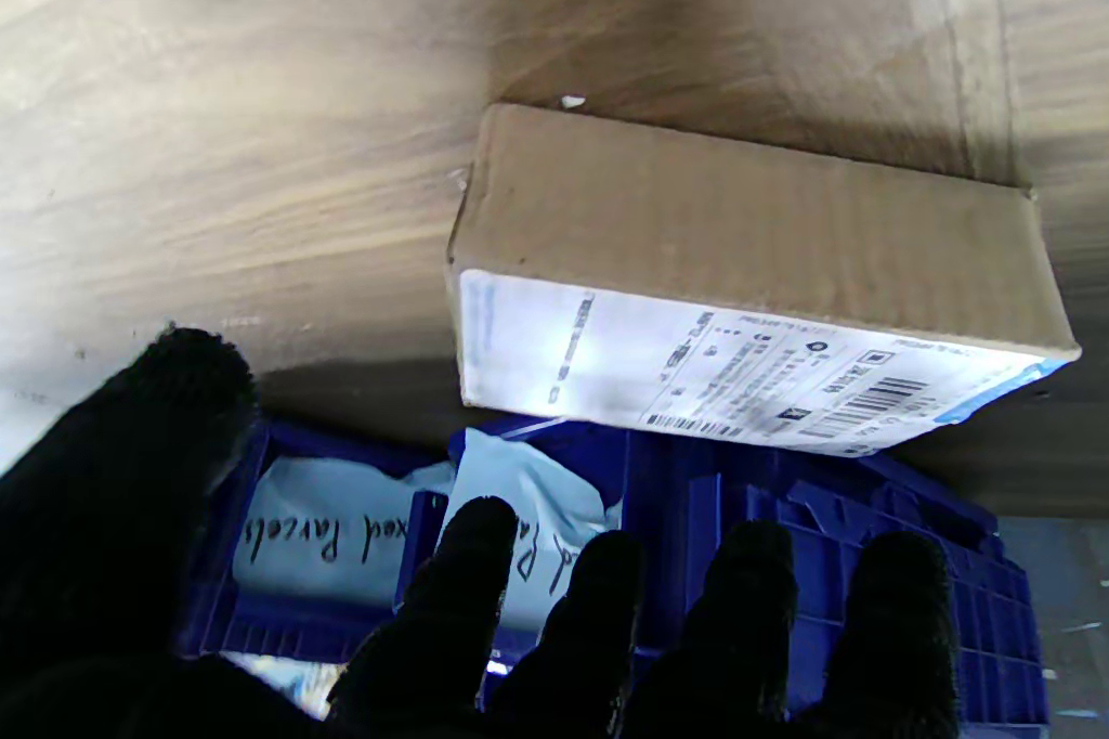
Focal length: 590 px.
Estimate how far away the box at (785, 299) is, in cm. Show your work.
Physical size ≈ 12.4 cm
Edge pixels: (448, 249), (1074, 342)
Size in the image = √((1074 - 448)² + (342 - 249)²) = 633 px
Depth = focal length × physical size / size in the image = 590 × 12.4 / 633 = 11.6 cm
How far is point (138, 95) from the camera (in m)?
0.142
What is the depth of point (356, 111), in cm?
13.8
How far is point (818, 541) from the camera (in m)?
0.209
